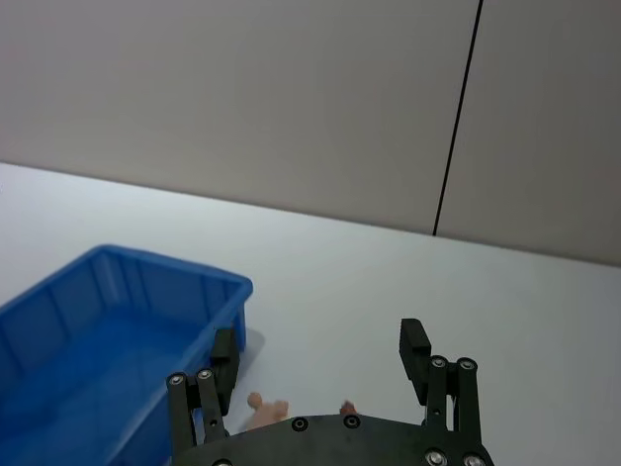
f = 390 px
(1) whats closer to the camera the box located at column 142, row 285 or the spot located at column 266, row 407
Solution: spot located at column 266, row 407
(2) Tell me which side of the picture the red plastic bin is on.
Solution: The bin is blue, and it's on the left.
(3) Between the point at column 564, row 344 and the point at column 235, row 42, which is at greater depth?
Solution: point at column 235, row 42
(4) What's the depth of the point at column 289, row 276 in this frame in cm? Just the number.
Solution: 47.9
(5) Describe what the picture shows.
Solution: A robot gripper is over a white surface beside an open plastic bin, with small peach and reddish-brown objects partly hidden behind the gripper and a plain grey wall at the back.
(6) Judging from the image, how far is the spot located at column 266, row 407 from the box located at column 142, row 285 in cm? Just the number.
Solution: 19.8
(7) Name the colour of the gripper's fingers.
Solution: Black
